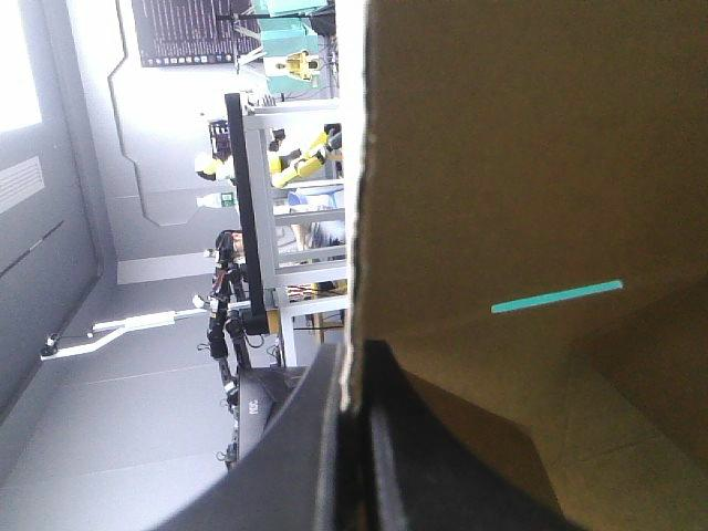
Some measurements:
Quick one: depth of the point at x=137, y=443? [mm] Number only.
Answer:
3452
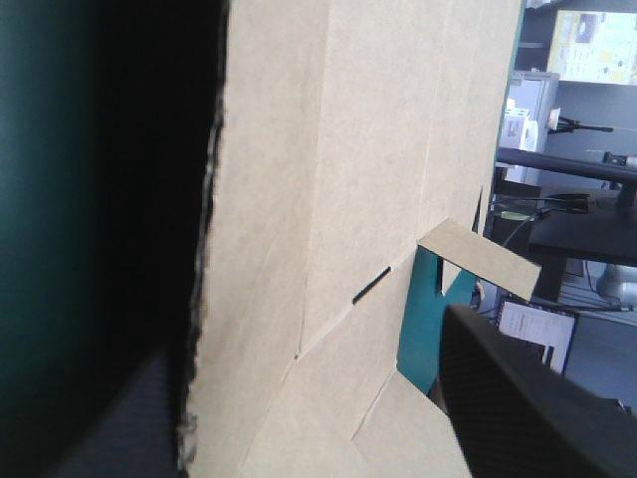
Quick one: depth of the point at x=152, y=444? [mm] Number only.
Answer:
92
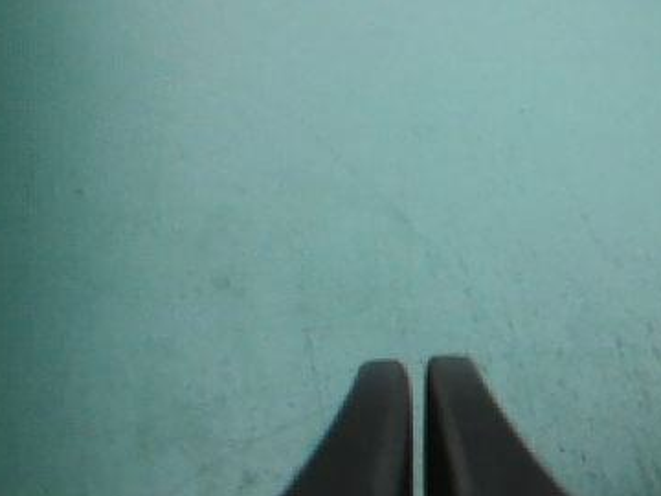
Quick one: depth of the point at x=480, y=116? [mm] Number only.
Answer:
492
